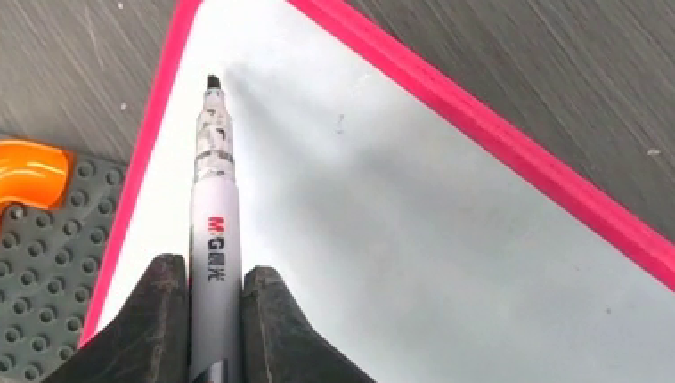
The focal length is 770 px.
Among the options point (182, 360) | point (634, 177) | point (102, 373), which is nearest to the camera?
point (102, 373)

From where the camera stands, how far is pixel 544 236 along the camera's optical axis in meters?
0.16

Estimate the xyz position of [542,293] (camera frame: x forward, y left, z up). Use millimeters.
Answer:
(172, -43, -22)

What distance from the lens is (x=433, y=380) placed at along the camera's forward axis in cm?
20.5

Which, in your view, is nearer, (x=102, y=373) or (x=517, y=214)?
(x=102, y=373)

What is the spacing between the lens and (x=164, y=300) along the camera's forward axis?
0.12 m

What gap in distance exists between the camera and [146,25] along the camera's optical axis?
40.9cm

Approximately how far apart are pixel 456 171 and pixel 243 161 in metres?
0.06

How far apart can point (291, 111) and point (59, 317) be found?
27.0 cm

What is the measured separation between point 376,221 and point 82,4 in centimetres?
29.3

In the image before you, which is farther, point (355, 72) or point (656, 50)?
point (656, 50)

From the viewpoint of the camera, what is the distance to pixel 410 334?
0.20 meters

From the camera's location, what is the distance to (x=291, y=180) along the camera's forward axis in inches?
7.60

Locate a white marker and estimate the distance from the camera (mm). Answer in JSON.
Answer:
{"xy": [214, 196], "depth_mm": 152}

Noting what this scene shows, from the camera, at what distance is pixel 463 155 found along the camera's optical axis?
0.16m

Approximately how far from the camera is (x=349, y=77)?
6.59 inches

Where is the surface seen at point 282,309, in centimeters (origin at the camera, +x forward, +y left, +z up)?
(11.8, 0.9, -1.8)

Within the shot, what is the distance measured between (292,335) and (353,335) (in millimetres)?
108
